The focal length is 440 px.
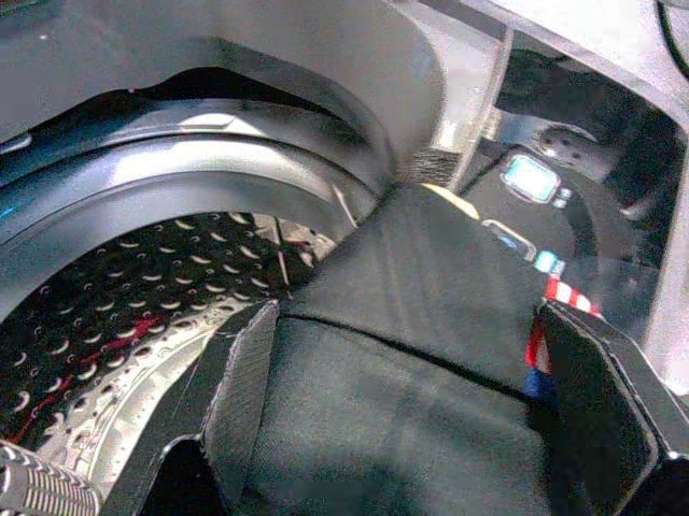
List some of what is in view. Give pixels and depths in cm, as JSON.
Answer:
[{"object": "perforated drum", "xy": [120, 323], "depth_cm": 52.8}]

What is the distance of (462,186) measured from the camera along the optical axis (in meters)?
0.170

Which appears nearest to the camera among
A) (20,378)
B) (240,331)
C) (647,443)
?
(647,443)

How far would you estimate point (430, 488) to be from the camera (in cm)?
9.3

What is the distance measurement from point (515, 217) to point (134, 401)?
0.563 m

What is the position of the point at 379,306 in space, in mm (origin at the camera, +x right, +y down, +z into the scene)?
(8, 13, 112)

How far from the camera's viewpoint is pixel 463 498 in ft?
0.303

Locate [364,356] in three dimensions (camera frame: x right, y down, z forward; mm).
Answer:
(4, 24, 108)

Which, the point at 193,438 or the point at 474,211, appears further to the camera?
the point at 474,211

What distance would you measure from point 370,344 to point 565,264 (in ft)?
0.279

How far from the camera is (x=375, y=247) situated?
0.123 meters

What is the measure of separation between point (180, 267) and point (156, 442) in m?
0.467

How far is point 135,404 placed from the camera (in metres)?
0.563

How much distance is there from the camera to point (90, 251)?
39.3 cm

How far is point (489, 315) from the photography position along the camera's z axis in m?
0.114

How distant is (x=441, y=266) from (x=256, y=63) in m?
0.245

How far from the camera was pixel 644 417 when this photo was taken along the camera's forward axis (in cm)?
6.8
